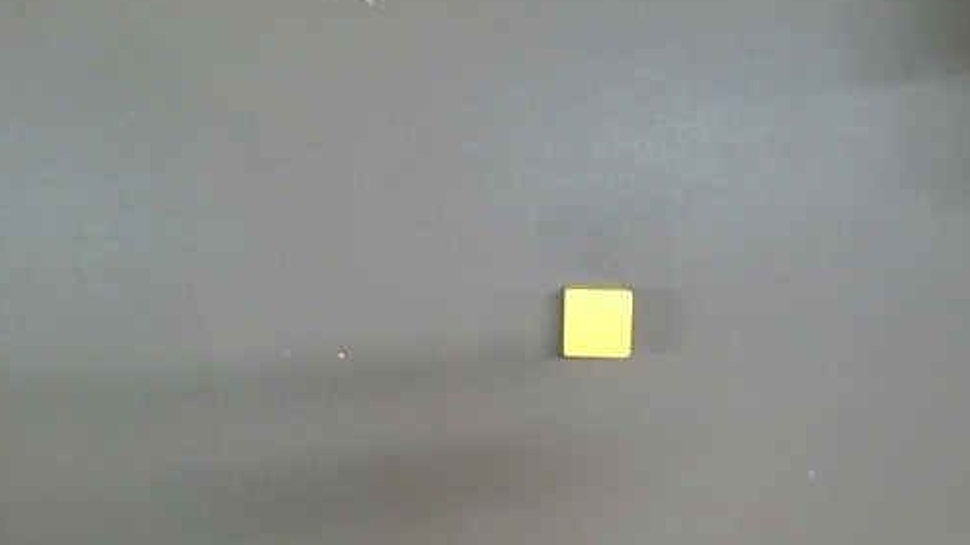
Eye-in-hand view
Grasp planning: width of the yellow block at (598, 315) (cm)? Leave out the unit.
4.9
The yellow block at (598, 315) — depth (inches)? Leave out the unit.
21.9
